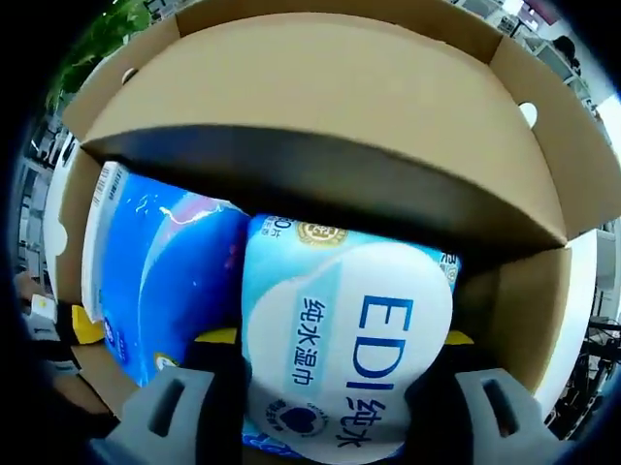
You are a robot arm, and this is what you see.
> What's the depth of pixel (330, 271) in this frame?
8.0 cm
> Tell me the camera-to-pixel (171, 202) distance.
7.5 cm
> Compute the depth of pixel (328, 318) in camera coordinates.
7.6 cm
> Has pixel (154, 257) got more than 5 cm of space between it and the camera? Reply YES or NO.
YES
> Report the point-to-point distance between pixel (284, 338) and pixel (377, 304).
4.0 cm
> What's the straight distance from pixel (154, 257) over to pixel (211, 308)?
3.6 cm
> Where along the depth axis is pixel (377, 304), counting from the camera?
7.5 cm
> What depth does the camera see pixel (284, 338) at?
7.5 cm
